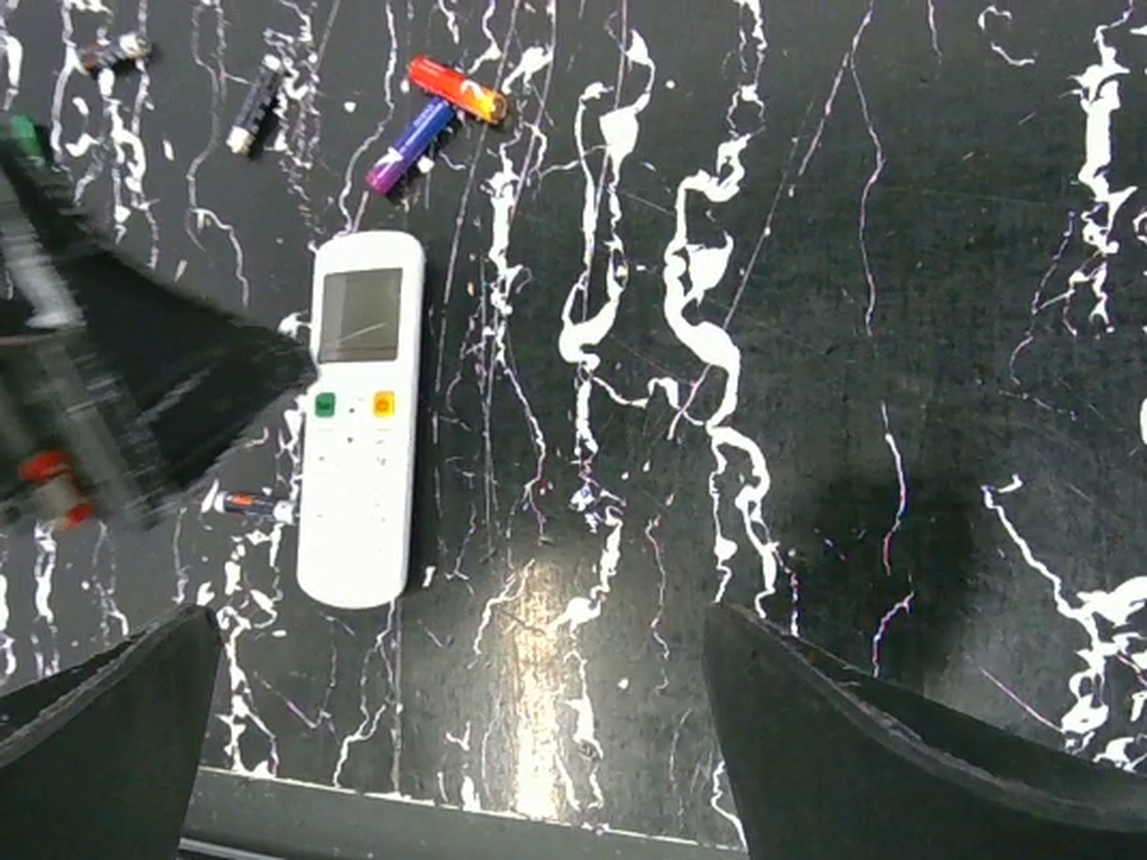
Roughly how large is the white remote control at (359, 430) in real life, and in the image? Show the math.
Real span ≈ 14.6 cm
Edge pixels: (350, 608), (371, 231)
Span in pixels = sqrt((371 - 350)^2 + (608 - 231)^2) = 378 px
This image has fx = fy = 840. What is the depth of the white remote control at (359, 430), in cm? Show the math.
Distance = focal length * real span / span in pixels = 840 * 14.6 / 378 = 32.4 cm
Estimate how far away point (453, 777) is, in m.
0.328
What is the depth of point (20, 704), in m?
0.100
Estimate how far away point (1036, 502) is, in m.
0.249
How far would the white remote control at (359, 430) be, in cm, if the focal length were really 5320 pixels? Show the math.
Distance = focal length * real span / span in pixels = 5320 * 14.6 / 378 = 205.5 cm
